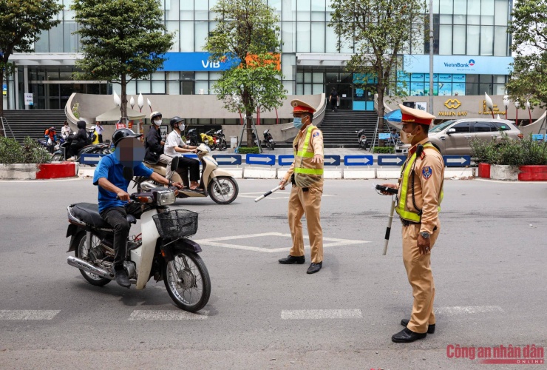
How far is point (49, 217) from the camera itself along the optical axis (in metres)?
10.8

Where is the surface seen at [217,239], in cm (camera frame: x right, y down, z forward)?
(-80, 78, 885)

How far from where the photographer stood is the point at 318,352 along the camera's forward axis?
4488 mm

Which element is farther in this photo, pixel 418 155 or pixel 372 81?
pixel 372 81

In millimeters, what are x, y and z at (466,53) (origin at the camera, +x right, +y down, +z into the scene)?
(16024, -10918, 51500)

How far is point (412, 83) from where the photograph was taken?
1999 inches

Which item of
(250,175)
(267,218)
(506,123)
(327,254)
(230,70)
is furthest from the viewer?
(230,70)

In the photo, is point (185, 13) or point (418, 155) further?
point (185, 13)

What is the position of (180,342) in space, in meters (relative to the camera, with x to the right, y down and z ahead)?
(-0.71, 1.20, 4.72)

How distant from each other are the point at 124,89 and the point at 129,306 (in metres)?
31.7

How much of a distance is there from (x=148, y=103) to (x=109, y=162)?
37.1 m

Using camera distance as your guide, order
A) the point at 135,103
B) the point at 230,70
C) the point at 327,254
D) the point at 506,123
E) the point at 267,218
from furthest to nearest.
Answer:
the point at 135,103 > the point at 230,70 > the point at 506,123 > the point at 267,218 > the point at 327,254

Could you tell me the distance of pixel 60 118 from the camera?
43500mm

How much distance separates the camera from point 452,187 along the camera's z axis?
51.6ft

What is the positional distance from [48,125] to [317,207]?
128 feet

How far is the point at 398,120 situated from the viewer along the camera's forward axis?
3578cm

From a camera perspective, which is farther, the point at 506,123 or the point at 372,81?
the point at 372,81

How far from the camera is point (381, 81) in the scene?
35.2 metres

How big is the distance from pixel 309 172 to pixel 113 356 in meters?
3.19

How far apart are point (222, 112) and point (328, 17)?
13027 mm

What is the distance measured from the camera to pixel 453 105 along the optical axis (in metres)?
44.6

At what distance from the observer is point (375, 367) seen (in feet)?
13.8

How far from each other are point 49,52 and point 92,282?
158 ft
